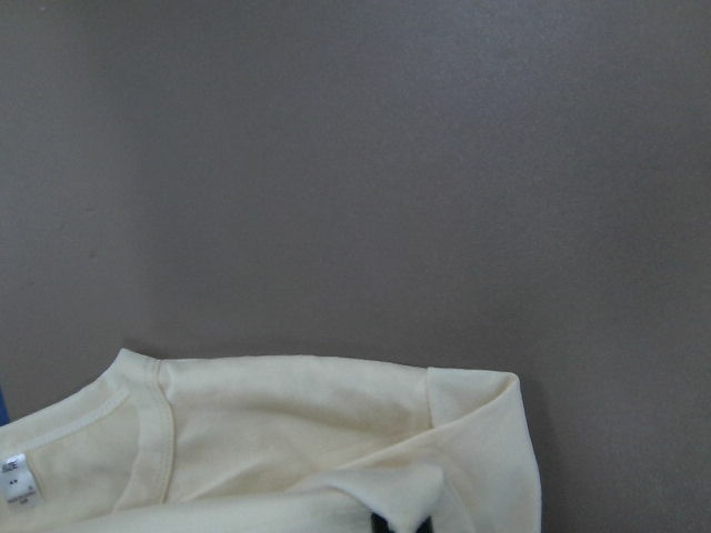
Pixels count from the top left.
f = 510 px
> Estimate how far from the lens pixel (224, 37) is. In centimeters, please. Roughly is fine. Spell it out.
twenty-two centimetres
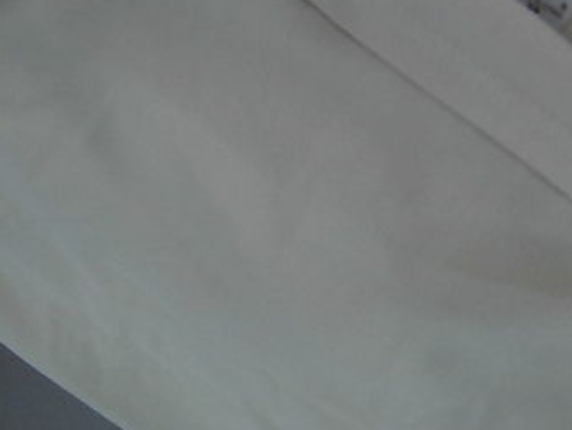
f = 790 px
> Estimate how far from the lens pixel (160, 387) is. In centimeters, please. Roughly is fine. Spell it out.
thirty-five centimetres
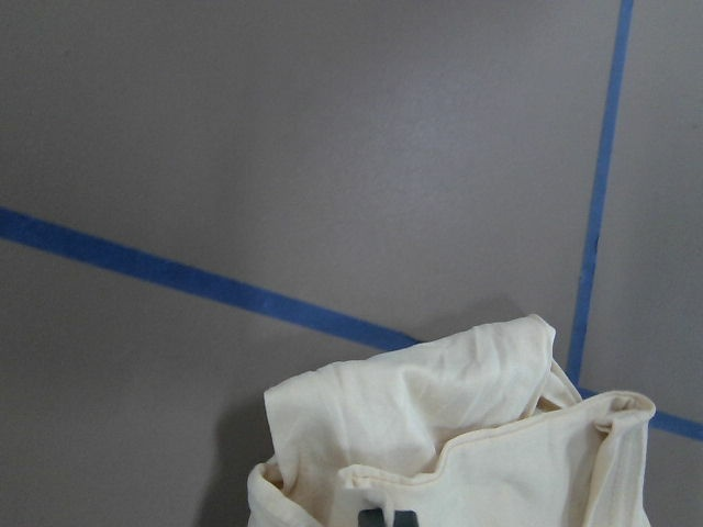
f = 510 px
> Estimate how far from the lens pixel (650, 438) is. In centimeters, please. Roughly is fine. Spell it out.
twenty-eight centimetres
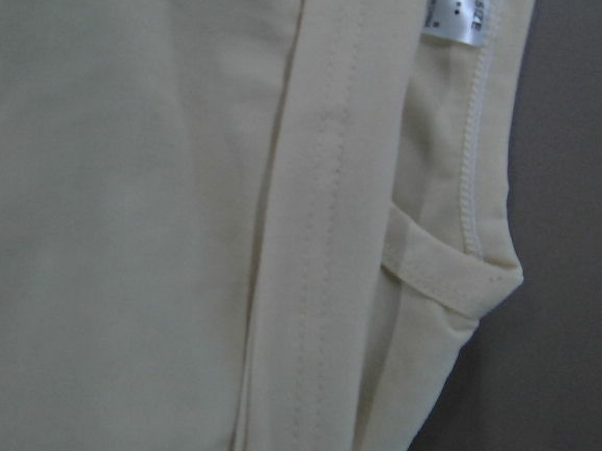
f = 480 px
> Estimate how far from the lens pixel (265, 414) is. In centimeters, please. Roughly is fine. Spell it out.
fourteen centimetres
